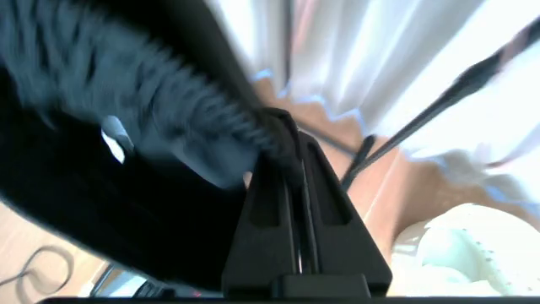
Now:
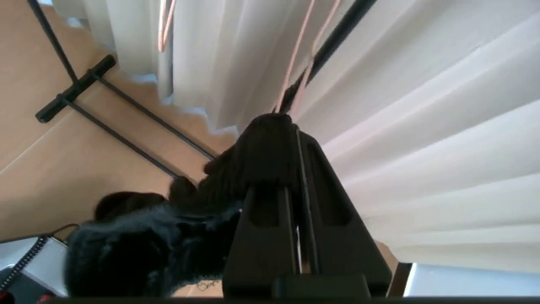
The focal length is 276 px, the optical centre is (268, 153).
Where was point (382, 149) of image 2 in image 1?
out of view
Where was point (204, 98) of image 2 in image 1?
[321, 84]
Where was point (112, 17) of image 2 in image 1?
[228, 23]
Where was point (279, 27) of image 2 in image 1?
out of view
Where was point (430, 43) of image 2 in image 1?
out of view
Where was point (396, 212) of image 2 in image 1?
out of view
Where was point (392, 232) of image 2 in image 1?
out of view
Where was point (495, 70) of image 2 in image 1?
out of view
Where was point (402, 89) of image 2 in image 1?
out of view
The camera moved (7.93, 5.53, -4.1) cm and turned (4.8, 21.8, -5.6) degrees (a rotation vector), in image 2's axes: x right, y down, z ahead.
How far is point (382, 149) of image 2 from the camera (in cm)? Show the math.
Same point in image 1: out of view, so can't triangulate
Estimated depth ≈ 84.1 cm
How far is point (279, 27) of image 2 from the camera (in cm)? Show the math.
Same point in image 1: out of view, so can't triangulate
Estimated depth ≈ 74.2 cm
